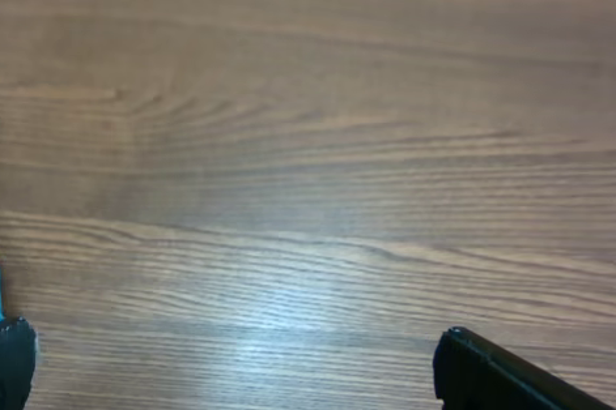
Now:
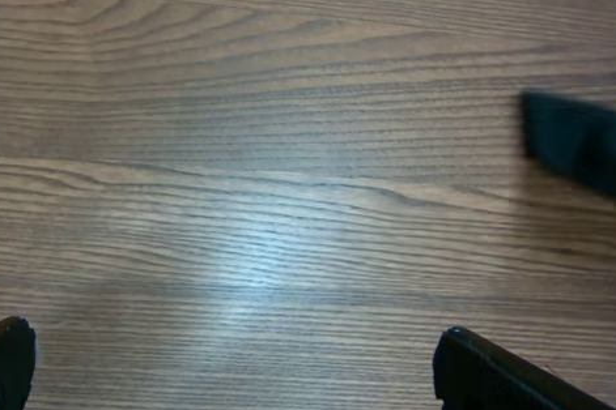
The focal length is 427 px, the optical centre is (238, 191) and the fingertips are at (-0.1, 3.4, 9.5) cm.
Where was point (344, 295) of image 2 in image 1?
[341, 338]
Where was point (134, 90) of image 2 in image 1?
[166, 166]
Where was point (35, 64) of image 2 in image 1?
[89, 145]
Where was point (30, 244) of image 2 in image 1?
[78, 288]
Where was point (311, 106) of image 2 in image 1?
[311, 179]
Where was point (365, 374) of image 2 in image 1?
[362, 409]
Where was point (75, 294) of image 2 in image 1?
[113, 331]
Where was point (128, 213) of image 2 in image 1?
[159, 264]
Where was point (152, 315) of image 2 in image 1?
[177, 350]
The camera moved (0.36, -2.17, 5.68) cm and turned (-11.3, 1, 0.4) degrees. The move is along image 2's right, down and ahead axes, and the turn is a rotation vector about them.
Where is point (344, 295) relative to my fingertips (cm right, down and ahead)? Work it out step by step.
In image 1: (341, 338)
Lens distortion: small
With the camera's turn undone = (341, 338) rotated by (11.3, -1, -0.4) degrees = (329, 248)
Parallax in y = 248 - 295 = -47 px
Pixels from centre = 248 - 191 = 57 px
Depth = (focal length × move down - pixels from centre × move ahead) / parallax = (427 × (-2.17) - 57 × 5.68) / (-47) = (-926.59 - 323.76) / (-47) = -1250.35 / (-47) = 26.6 cm
Right of the camera = (x - centre x) × depth / focal length = (344 - 238) × 26.6 / 427 = 6.6 cm
Down from the camera = (y - centre y) × depth / focal length = (295 - 191) × 26.6 / 427 = 6.5 cm
From the fingertips = (right, down, depth) - fingertips = (6.6, 6.5, 26.6) - (-0.1, 3.4, 9.5) = (6.7, 3.1, 17.1) cm
Between the fingers? no
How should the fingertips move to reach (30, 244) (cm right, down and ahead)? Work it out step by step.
In image 1: (78, 288)
Lens distortion: small
With the camera's turn undone = (78, 288) rotated by (11.3, -1, -0.4) degrees = (74, 204)
Parallax in x = 74 - 30 = 44 px
Pixels from centre = 74 - 238 = -164 px
Depth = (focal length × move right - pixels from centre × move ahead) / parallax = (427 × 0.36 - (-164) × 5.68) / 44 = (153.72 - (-931.52)) / 44 = 1085.24 / 44 = 24.7 cm
Right of the camera = (x - centre x) × depth / focal length = (30 - 238) × 24.7 / 427 = -12.0 cm
Down from the camera = (y - centre y) × depth / focal length = (244 - 191) × 24.7 / 427 = 3.1 cm
From the fingertips = (right, down, depth) - fingertips = (-12.0, 3.1, 24.7) - (-0.1, 3.4, 9.5) = (-11.9, -0.3, 15.2) cm
Between the fingers? no
